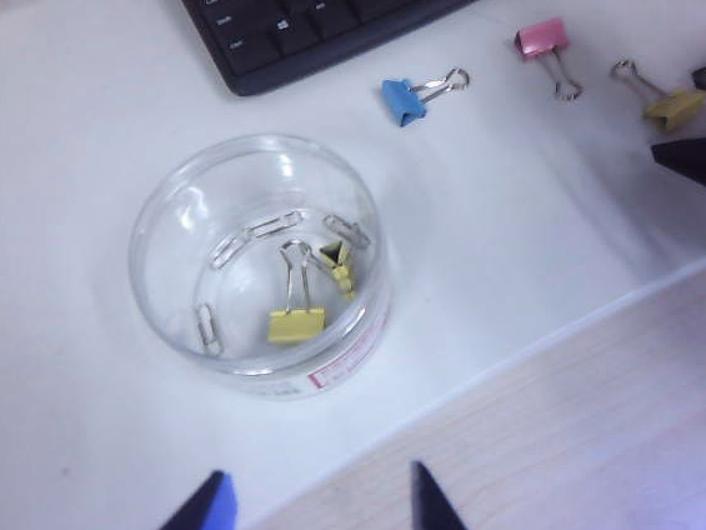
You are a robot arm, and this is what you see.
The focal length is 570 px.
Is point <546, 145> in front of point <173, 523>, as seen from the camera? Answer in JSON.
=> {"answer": false}
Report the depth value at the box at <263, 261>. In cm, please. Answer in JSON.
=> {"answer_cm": 28.8}
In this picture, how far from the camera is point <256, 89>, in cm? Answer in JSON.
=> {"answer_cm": 31.9}
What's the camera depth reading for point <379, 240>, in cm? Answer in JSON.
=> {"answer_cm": 22.2}
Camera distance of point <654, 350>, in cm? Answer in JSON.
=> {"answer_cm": 30.4}
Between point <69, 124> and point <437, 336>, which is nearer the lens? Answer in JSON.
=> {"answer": "point <437, 336>"}
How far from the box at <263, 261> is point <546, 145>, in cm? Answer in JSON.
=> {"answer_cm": 16.0}
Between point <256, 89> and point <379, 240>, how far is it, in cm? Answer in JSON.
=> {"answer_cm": 14.6}
